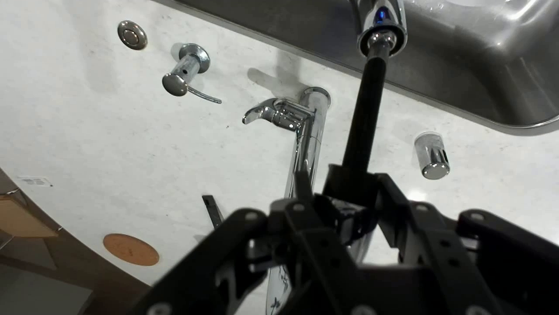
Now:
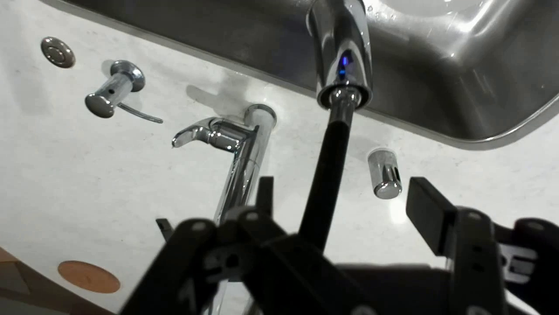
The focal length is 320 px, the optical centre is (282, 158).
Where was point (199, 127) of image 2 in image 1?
[264, 107]
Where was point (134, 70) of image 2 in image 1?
[201, 53]
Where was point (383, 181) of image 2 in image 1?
[431, 162]
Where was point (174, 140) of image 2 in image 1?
[244, 117]
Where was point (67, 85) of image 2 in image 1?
[137, 66]
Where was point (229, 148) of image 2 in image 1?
[290, 126]
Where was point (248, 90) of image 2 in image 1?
[306, 74]
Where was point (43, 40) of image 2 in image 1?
[120, 23]
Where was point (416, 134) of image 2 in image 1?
[465, 119]
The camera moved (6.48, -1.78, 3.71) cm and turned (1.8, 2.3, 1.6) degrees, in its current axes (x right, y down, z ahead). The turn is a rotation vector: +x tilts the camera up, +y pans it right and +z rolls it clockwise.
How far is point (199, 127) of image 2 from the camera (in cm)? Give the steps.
Match in image 1: (264, 107)
Lens distortion: small
With the camera's turn undone = (264, 107) rotated by (-1.8, -2.3, -1.6) degrees = (250, 118)
Disparity in x = 250 - 199 = 51 px
Pixels from centre = 250 - 282 = -32 px
Depth = (focal length × move right - pixels from centre × move ahead) / disparity = (320 × 6.48 - (-32) × 3.71) / 51 = (2073.6 - (-118.72)) / 51 = 2192.32 / 51 = 43.0 cm
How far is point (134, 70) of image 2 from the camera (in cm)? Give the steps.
Match in image 1: (201, 53)
Lens distortion: small
With the camera's turn undone = (201, 53) rotated by (-1.8, -2.3, -1.6) degrees = (185, 65)
Disparity in x = 185 - 134 = 51 px
Pixels from centre = 185 - 282 = -97 px
Depth = (focal length × move right - pixels from centre × move ahead) / disparity = (320 × 6.48 - (-97) × 3.71) / 51 = (2073.6 - (-359.87)) / 51 = 2433.47 / 51 = 47.7 cm
